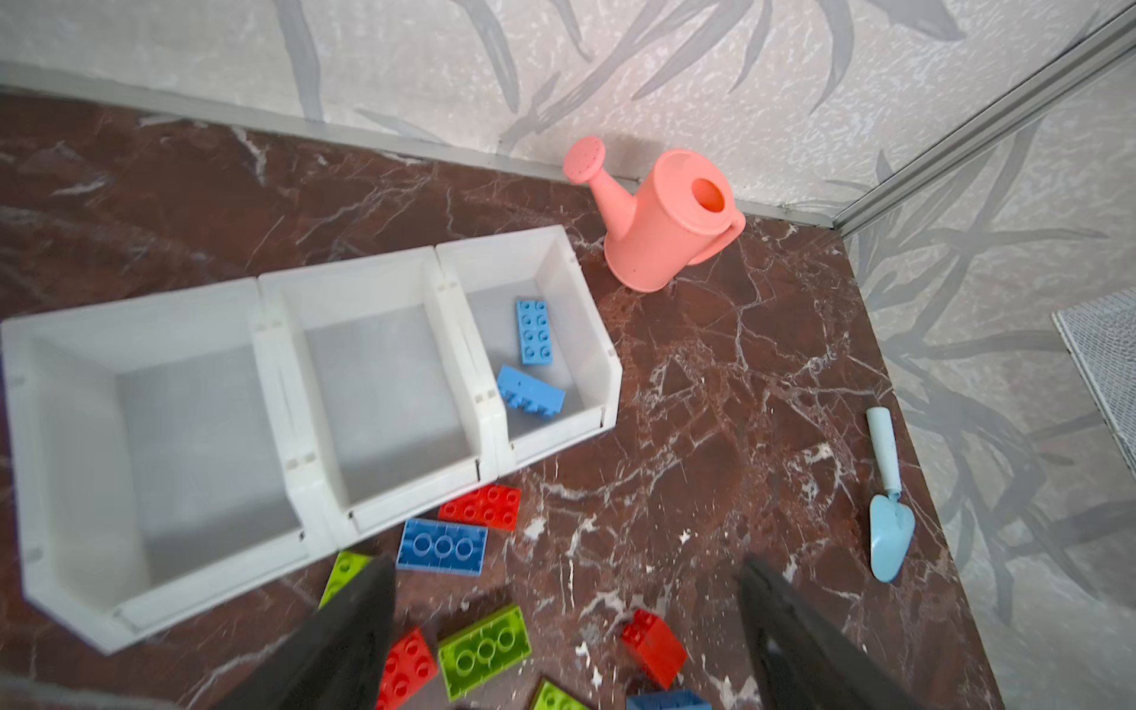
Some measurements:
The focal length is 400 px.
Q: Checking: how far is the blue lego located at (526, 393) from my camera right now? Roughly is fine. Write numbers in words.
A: thirty-six centimetres
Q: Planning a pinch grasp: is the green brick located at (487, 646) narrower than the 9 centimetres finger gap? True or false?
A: true
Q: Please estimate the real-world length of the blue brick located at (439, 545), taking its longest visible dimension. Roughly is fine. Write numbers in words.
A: six centimetres
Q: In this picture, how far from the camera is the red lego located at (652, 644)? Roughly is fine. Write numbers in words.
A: thirty-three centimetres
